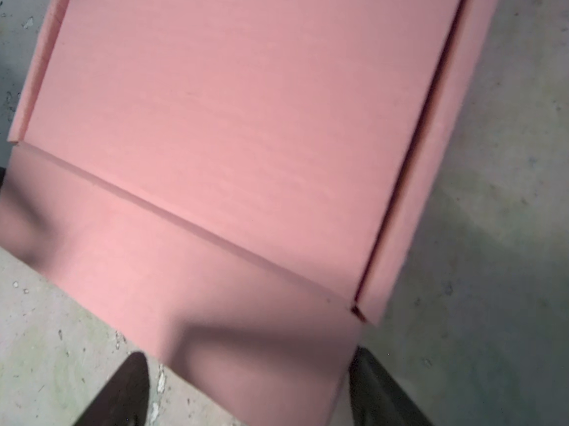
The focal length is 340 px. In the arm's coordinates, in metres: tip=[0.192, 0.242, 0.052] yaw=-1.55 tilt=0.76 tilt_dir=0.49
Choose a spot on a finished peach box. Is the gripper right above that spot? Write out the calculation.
Finished peach box: at (256, 56)
Where the gripper would land: (241, 366)
Gap right in the picture ~ 0.007 m
Gap up in the picture ~ 0.087 m
Picture right, in the arm's axes = (cos(yaw), sin(yaw)) = (cos(-1.55), sin(-1.55)) = (0.021, -1.000)
Picture up, in the arm's axes = (-sin(yaw), cos(yaw)) = (1.000, 0.021)
Move = gap right * picture right + gap up * picture up = 0.007 * (0.021, -1.000) + 0.087 * (1.000, 0.021) = (0.087, -0.005) m
Target = tip + move = (0.192, 0.242) + (0.087, -0.005) = (0.279, 0.237) m
Length of the move = sqrt(0.087**2 + (-0.005)**2) = 0.087 m
Lined up (within 0.02 m)? 0.087 >= 0.02, so no
